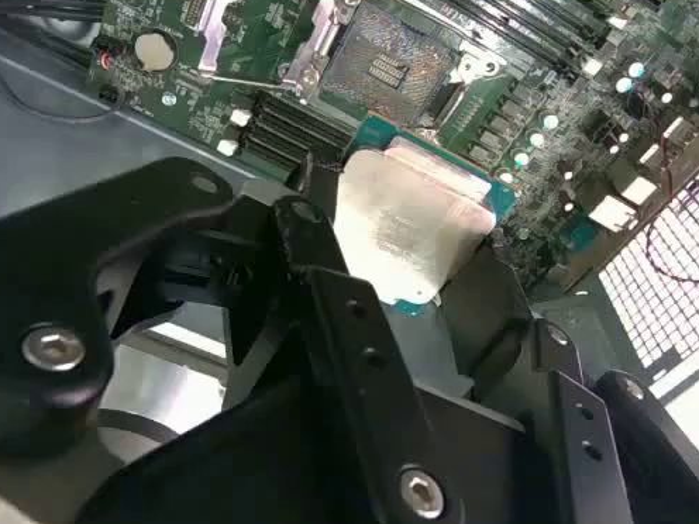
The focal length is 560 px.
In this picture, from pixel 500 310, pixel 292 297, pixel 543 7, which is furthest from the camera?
pixel 543 7

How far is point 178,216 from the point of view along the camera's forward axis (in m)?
0.091

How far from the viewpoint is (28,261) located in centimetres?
6.9

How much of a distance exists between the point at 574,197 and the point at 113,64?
0.276m

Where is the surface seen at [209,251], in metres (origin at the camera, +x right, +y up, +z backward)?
(-0.025, 0.002, -0.100)

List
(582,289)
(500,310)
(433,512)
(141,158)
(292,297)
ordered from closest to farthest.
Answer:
(433,512) < (292,297) < (500,310) < (141,158) < (582,289)

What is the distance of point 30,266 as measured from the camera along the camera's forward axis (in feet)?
0.223

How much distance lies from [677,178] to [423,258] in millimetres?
221

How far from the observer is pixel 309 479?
6.6cm

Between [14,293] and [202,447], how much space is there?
27 mm

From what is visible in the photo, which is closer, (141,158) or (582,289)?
(141,158)

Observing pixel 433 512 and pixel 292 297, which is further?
pixel 292 297

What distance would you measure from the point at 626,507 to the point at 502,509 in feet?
0.058

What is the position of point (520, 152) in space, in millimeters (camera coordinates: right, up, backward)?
(99, 63, -319)

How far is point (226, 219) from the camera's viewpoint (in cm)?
10.4

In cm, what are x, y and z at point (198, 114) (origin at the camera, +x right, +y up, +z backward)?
(-8.6, 8.4, -31.9)

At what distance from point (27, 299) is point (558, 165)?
1.024ft

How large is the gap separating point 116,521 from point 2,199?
0.728ft

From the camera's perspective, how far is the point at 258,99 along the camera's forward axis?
0.305 meters

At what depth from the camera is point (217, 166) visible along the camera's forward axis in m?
0.325

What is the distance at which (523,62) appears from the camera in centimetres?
29.2

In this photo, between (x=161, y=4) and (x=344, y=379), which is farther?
(x=161, y=4)

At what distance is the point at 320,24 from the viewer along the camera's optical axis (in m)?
0.278
